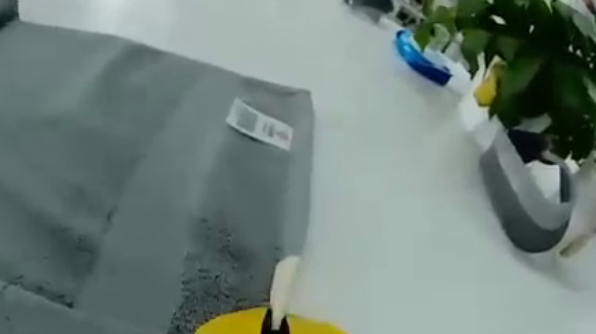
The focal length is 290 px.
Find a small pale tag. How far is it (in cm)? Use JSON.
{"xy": [261, 127], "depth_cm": 19.6}
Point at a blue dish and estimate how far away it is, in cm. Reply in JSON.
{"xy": [439, 74], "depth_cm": 46.9}
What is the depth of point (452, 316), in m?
0.146
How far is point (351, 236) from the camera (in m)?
0.165
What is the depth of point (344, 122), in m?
0.247
